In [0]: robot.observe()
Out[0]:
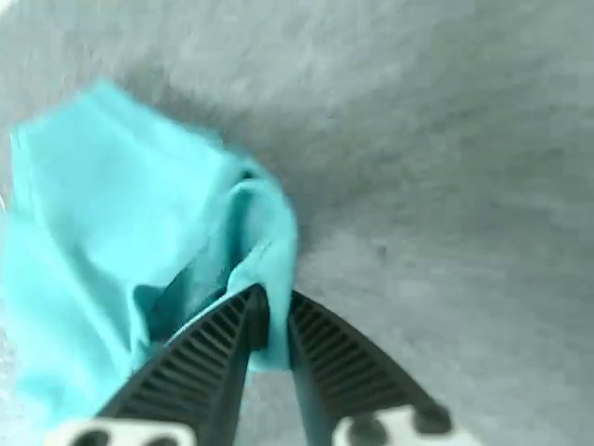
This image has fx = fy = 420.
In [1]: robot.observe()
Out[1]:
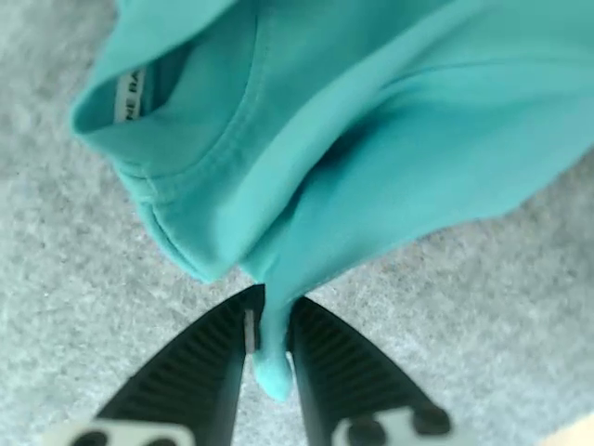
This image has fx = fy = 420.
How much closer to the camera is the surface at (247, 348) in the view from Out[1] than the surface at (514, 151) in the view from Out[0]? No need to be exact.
4 centimetres

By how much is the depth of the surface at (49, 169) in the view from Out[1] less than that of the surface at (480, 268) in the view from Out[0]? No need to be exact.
3 centimetres

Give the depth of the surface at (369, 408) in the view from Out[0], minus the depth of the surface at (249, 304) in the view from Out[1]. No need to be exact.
-4 centimetres

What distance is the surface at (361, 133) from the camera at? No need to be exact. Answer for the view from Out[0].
17 centimetres

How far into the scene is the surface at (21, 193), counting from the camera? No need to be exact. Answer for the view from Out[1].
14 centimetres

